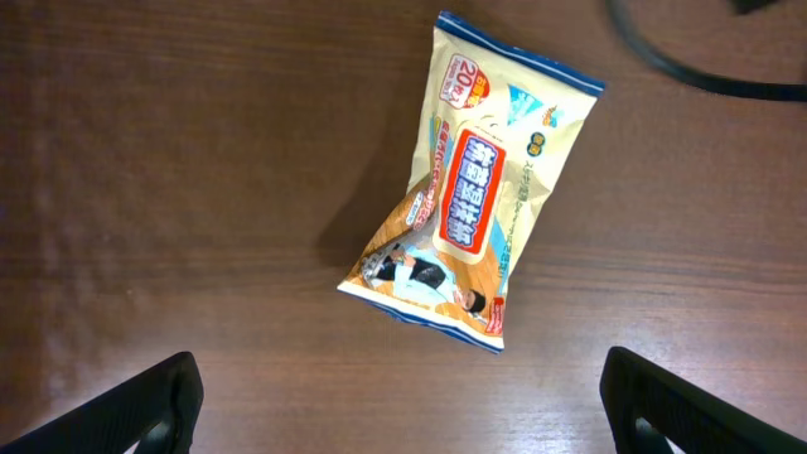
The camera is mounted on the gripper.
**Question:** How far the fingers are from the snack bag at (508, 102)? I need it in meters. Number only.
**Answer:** 0.26

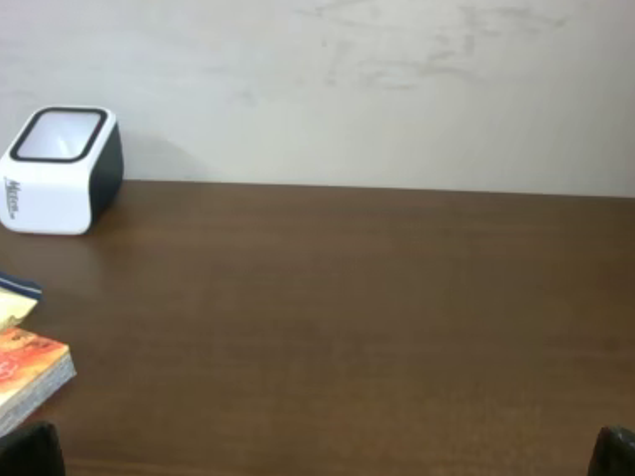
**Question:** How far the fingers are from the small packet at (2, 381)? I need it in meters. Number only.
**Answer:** 0.27

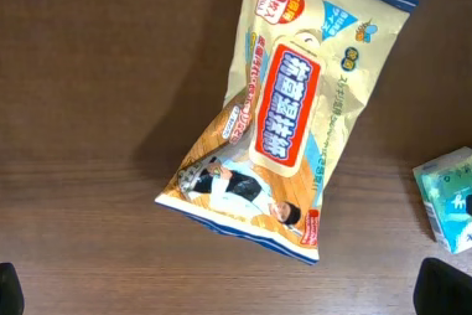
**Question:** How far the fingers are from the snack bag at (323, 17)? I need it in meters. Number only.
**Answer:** 0.26

